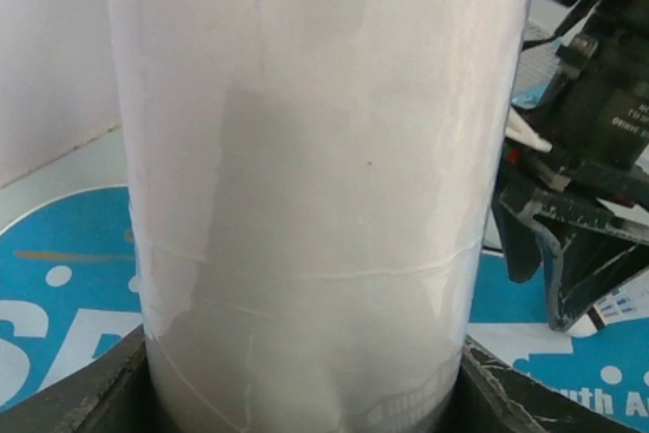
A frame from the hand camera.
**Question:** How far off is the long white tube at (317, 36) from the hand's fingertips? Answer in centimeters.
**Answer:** 9.1 cm

